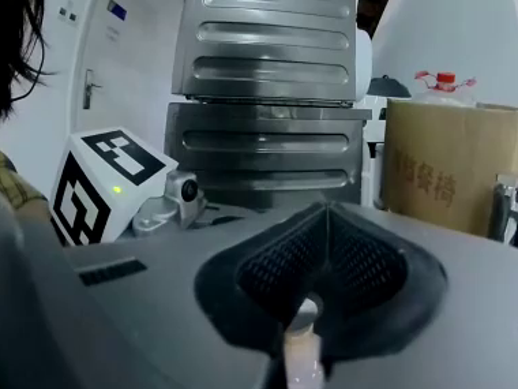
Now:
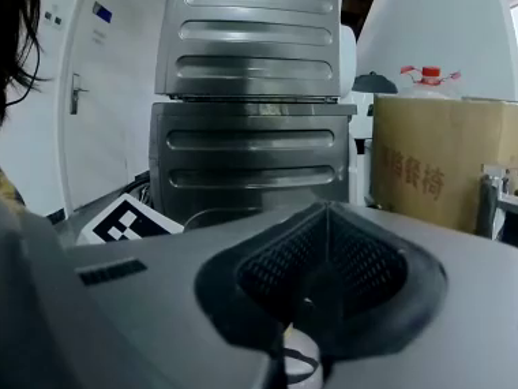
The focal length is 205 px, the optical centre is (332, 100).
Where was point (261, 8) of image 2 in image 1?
[277, 11]
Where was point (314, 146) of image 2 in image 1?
[328, 150]
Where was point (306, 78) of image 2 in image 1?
[321, 82]
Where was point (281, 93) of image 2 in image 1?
[297, 96]
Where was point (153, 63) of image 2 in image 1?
[170, 63]
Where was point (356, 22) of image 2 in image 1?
[369, 25]
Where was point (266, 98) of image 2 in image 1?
[282, 101]
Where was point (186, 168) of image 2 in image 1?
[200, 168]
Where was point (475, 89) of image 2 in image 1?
[487, 95]
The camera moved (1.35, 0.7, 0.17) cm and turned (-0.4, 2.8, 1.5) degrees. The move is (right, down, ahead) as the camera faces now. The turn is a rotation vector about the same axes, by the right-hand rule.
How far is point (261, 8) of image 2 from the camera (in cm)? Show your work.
In image 1: (277, 11)
Lens distortion: too large to triangulate
Estimated depth ≈ 48.7 cm
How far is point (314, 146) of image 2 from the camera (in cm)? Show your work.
In image 1: (328, 150)
Lens distortion: small
Corrected for the turn = (328, 150) rotated by (0.4, -2.8, -1.5) degrees = (319, 149)
Parallax in x = 319 − 314 = 5 px, too small to triangulate
Estimated depth ≈ 51.2 cm
